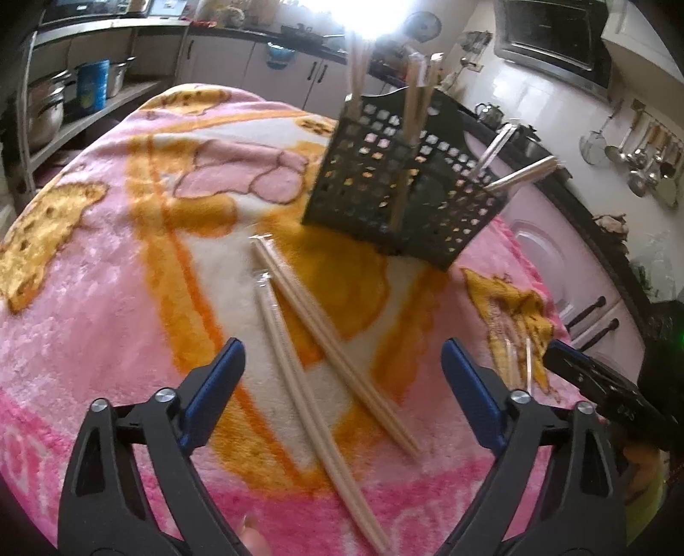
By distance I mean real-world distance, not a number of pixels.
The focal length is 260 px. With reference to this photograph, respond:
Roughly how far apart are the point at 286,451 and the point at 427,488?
9.5 cm

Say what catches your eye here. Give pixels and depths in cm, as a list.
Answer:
- dark perforated utensil holder (398,188): 21.9 cm

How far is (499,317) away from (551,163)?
187 mm

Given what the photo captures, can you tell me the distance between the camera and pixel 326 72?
3.956 ft

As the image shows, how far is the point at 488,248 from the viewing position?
0.395 meters

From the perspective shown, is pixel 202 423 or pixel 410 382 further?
pixel 410 382

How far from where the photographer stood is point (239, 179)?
24.8 cm

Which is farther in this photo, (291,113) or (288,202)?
(291,113)

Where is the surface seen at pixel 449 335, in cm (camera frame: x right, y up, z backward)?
(9.8, -5.7, -22.0)

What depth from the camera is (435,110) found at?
0.736 feet

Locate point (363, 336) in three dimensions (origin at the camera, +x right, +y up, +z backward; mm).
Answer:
(15, -45, -184)

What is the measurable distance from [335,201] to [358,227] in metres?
0.035

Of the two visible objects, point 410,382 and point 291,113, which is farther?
point 291,113

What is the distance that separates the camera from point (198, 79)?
3.449 feet

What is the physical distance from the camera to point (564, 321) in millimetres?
410

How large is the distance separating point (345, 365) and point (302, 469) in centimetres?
7.2

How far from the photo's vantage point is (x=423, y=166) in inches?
7.95

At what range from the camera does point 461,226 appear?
246mm
